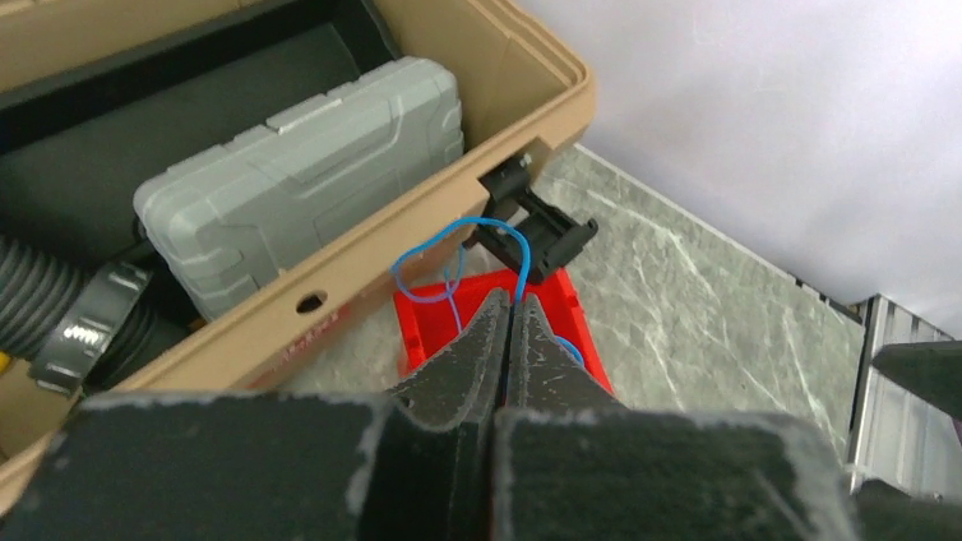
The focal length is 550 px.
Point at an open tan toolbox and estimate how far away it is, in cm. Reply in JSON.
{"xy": [370, 267], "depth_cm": 25.2}
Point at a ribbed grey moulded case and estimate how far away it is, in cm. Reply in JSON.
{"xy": [306, 177], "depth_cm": 29.8}
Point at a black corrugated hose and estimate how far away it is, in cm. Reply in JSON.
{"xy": [38, 292], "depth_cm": 24.1}
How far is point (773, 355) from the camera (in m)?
0.502
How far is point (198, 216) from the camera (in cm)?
26.2
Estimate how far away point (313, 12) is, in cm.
39.9
